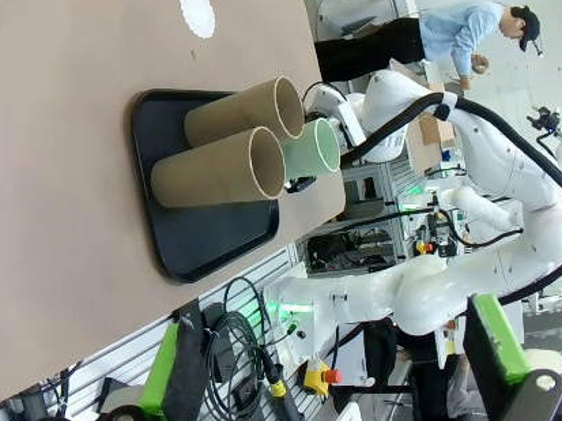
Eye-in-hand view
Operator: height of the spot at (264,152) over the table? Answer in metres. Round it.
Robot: 0.14m
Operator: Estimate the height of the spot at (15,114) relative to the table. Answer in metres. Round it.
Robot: 0.00m
